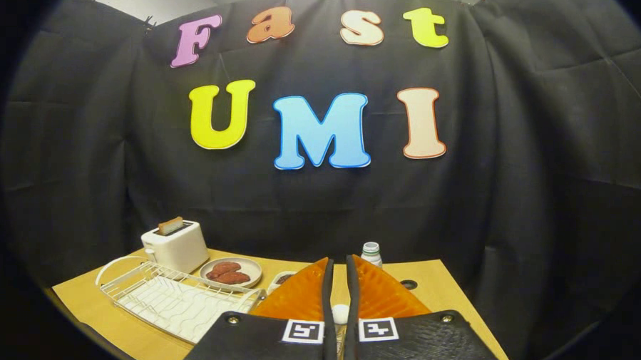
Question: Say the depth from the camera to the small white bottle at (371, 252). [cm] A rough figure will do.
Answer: 49 centimeters

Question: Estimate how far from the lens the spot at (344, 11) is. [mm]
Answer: 736 millimeters

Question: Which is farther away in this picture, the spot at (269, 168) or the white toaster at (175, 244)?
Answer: the spot at (269, 168)

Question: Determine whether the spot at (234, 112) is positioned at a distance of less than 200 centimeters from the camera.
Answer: yes

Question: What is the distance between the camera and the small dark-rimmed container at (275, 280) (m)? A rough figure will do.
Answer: 0.63 meters

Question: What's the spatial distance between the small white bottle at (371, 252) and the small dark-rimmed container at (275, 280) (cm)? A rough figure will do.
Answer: 32 centimeters

